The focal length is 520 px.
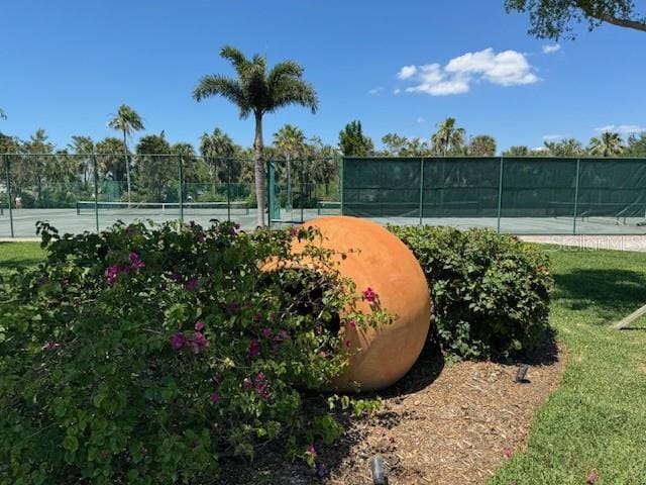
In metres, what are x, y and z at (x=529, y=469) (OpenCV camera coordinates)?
(1.13, 1.24, 2.86)

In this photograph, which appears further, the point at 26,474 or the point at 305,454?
the point at 305,454

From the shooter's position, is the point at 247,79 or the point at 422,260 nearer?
the point at 422,260

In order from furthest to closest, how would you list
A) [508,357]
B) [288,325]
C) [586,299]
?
[586,299] → [508,357] → [288,325]

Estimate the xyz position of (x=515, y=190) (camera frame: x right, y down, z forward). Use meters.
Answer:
(6.17, -1.67, 16.84)

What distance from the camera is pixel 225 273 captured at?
2.66 metres

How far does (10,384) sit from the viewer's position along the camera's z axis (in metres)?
1.88

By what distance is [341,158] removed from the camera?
15.8 m

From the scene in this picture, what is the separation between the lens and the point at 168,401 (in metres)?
2.22

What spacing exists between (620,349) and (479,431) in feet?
8.71

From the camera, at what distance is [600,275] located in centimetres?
945

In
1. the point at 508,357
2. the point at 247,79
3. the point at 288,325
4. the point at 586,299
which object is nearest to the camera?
the point at 288,325

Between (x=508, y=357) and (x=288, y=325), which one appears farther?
(x=508, y=357)

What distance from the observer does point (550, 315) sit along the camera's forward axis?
6.40 metres

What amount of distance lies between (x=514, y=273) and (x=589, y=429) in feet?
4.69

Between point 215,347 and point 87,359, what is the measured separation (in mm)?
567

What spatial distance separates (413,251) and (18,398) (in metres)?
3.38

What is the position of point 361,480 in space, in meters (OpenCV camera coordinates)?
(0.20, 1.23, 2.71)

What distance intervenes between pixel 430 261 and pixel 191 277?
8.42ft

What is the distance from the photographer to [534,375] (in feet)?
14.2

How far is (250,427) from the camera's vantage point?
2473 mm

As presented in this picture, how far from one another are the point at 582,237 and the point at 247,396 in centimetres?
1651

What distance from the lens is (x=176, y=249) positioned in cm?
267
